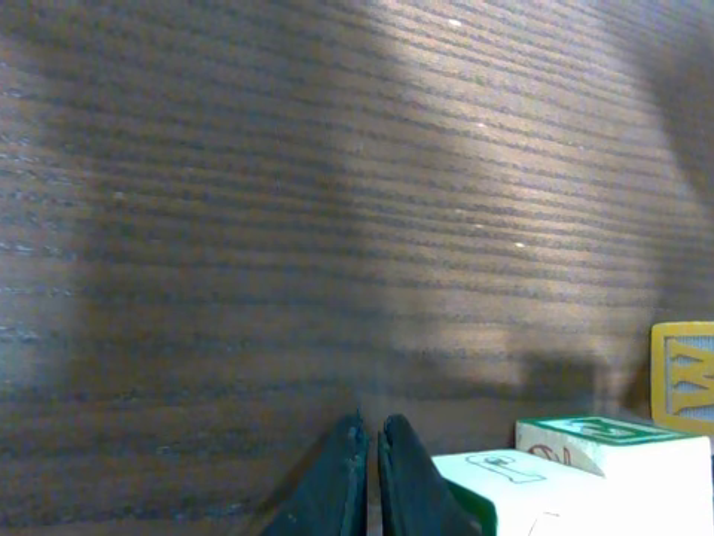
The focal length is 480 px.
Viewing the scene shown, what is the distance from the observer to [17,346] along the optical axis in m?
0.076

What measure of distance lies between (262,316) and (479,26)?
0.304 feet

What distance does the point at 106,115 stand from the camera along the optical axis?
8.5cm

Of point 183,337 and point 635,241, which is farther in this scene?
point 635,241

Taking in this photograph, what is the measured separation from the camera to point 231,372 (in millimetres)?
89

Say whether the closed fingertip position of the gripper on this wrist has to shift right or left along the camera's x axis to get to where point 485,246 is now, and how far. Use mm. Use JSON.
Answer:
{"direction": "right", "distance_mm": 29}

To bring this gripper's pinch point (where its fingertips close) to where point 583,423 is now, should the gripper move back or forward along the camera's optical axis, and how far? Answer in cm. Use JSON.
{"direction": "forward", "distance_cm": 1.8}

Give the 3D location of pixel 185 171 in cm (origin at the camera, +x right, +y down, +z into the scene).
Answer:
(-3.1, -1.8, 8.9)

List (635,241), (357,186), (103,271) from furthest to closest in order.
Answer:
(635,241)
(357,186)
(103,271)

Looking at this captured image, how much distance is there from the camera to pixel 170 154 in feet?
0.290

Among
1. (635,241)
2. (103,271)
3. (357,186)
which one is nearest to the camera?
(103,271)

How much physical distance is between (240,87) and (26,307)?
0.054 m

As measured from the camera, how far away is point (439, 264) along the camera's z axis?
0.365 feet

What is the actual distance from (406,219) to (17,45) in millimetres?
77

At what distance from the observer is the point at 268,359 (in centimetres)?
9.3

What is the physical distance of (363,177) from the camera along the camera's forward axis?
10.5cm

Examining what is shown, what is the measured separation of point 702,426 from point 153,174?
0.146 m

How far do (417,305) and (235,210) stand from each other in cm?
4.4

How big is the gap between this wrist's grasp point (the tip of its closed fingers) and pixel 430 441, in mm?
18

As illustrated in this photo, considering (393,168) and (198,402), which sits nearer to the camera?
(198,402)

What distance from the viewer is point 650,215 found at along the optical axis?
0.482 feet

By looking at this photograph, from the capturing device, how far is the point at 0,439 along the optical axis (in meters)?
0.074

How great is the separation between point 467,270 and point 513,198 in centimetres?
2.5

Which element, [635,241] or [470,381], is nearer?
[470,381]

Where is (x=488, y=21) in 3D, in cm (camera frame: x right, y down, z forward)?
(3.5, -6.5, 12.5)

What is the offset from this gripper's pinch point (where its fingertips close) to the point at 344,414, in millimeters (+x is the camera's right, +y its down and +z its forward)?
(-5, -4, 3)

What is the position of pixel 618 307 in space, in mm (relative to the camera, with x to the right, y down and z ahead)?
(75, 11, 136)
